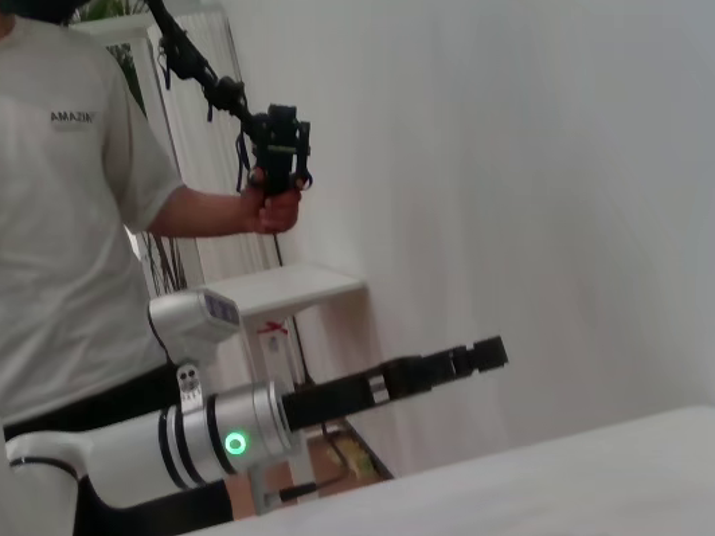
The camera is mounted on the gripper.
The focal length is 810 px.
Q1. Between pixel 691,212 and pixel 301,355, what's closest to the camera?
A1. Pixel 691,212.

Q2. Which is farther out, pixel 139,396 or pixel 323,362?
A2. Pixel 323,362.

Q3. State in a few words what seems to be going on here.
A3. Someone operating a robot arm setup

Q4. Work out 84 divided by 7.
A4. 12

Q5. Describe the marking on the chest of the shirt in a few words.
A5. Small dark capital lettering

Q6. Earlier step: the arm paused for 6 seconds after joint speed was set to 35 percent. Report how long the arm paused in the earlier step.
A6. 6 seconds

Q7. depth of pixel 555,266
A7. 3.7 feet.

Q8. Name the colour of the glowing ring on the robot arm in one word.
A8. Green

Q9. Compare the person at 16,199 with the small white side table at 299,294: which one is closer to the camera?
A9. The person.

